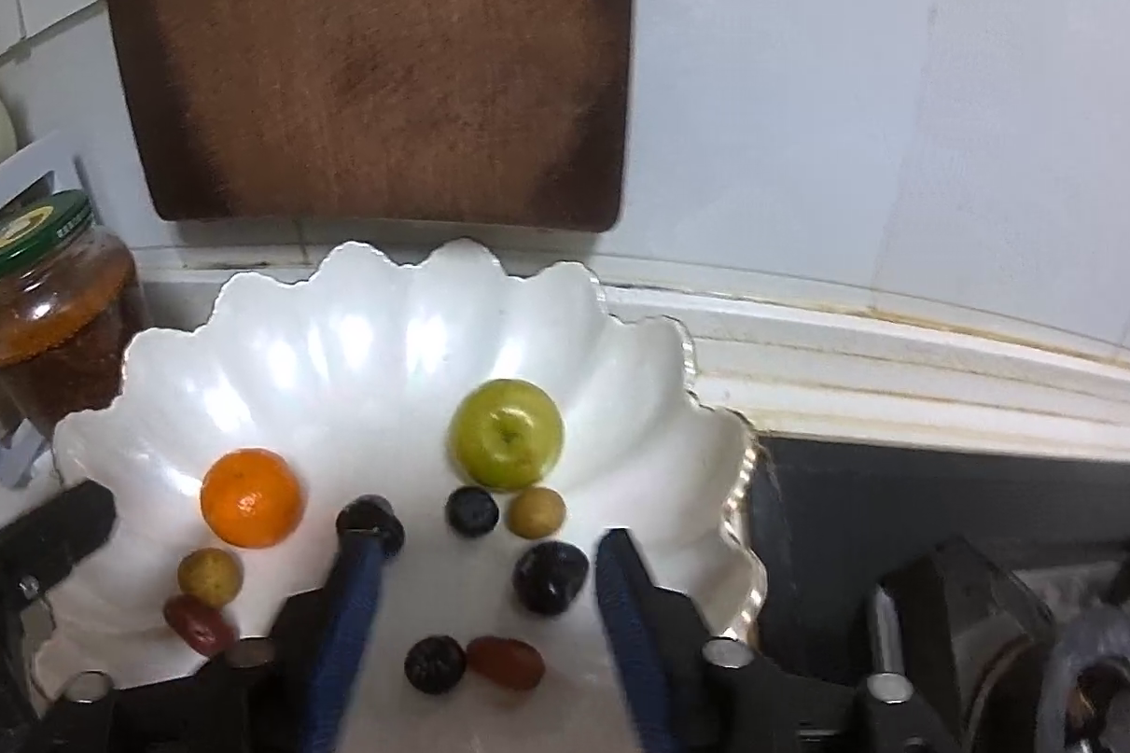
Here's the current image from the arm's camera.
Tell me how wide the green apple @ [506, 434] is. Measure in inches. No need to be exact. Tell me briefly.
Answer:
The green apple @ [506, 434] has a width of 2in.
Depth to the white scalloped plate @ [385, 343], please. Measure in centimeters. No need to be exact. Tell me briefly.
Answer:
The distance from the camera to the white scalloped plate @ [385, 343] is 30cm.
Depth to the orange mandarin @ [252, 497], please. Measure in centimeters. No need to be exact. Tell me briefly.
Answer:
From the viewpoint of this photo, the orange mandarin @ [252, 497] is 22cm away.
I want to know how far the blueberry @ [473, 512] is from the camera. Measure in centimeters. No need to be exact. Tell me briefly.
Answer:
From where the picture was taken, the blueberry @ [473, 512] is about 23cm away.
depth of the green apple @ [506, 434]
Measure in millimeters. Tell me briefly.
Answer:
The green apple @ [506, 434] sits 228mm from the camera.
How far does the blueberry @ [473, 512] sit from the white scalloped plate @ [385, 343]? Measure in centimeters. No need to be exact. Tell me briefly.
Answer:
The distance of the white scalloped plate @ [385, 343] from the blueberry @ [473, 512] is about 11cm.
